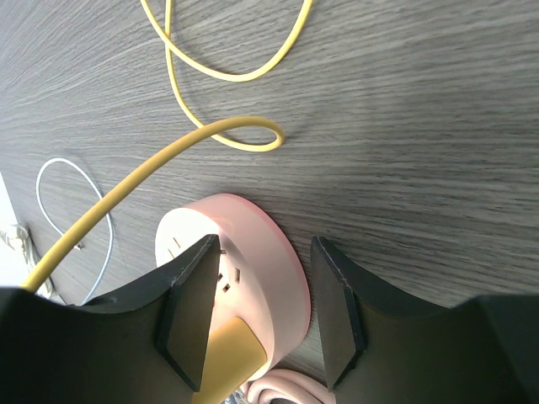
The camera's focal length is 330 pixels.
The side-to-side move that centers the gripper on the yellow charger block is 1.3 centimetres to the left.
From the fingertips, the distance to the pink round socket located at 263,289 comes to 2.1 centimetres.
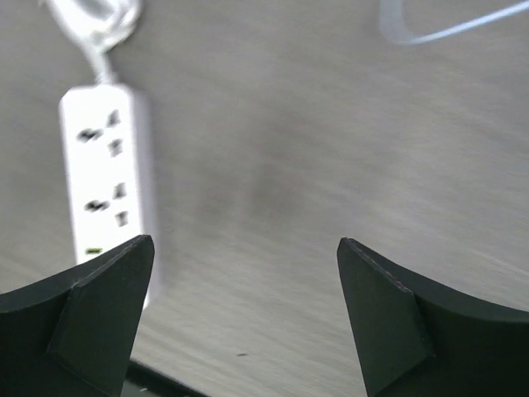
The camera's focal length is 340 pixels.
The side-to-side move that centers the gripper on the power strip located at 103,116 is 9.6 centimetres to the left.
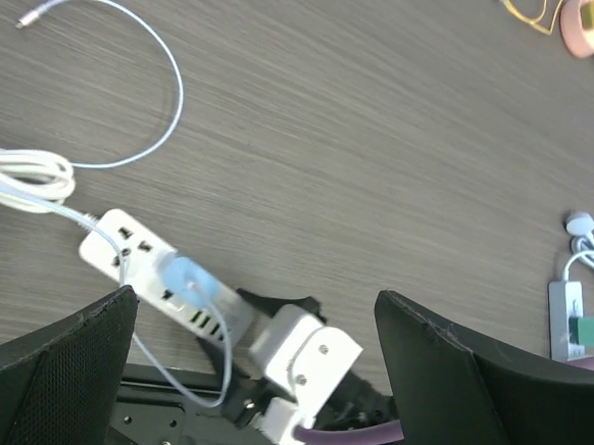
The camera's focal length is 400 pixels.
The side-to-side move that centers the gripper on the white power strip located at 143,249 is 10.5 centimetres to the left.
